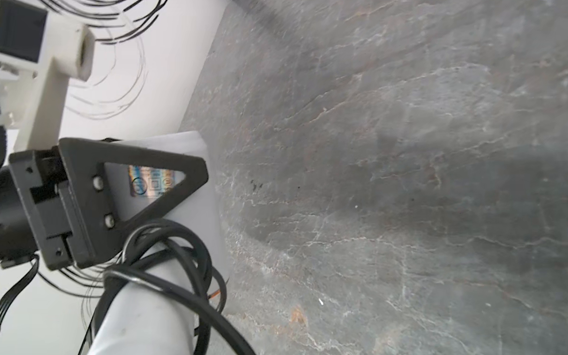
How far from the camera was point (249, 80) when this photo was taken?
0.459 m

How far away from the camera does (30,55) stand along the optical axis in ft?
0.596

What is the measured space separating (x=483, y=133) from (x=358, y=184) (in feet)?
0.277

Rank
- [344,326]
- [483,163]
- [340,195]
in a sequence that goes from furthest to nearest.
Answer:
[340,195] → [344,326] → [483,163]

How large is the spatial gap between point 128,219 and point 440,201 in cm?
18.9

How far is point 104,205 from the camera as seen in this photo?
167 millimetres

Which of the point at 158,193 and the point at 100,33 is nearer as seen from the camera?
the point at 158,193

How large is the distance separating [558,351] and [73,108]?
0.718m

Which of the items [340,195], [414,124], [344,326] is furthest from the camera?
[340,195]

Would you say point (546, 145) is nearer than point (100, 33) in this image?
Yes

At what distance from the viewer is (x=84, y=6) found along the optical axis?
0.580 metres

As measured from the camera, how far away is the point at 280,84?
389mm

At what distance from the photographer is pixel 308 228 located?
10.56 inches

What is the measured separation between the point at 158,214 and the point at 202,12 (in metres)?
0.636

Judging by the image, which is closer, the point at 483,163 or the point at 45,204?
the point at 45,204

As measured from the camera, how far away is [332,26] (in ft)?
1.138

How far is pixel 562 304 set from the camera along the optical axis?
0.141 meters

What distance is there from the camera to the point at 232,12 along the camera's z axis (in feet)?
2.005

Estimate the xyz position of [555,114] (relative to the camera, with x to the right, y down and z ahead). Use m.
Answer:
(0.136, -0.028, 0.172)

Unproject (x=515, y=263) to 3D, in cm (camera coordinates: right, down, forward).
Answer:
(11.2, 4.0, 15.9)

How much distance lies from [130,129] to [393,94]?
569mm

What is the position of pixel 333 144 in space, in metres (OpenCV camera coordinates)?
(0.042, -0.026, 0.283)

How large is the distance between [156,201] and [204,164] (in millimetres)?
37
